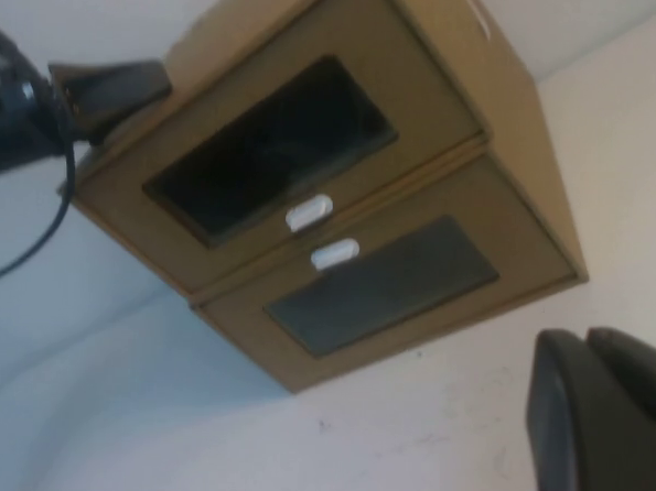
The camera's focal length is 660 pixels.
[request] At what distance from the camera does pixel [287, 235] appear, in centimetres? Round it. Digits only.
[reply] 49
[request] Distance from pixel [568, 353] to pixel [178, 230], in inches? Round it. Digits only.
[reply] 17
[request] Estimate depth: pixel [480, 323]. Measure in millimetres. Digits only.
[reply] 522
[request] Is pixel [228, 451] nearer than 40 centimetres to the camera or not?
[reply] Nope
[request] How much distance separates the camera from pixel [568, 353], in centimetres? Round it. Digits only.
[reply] 10
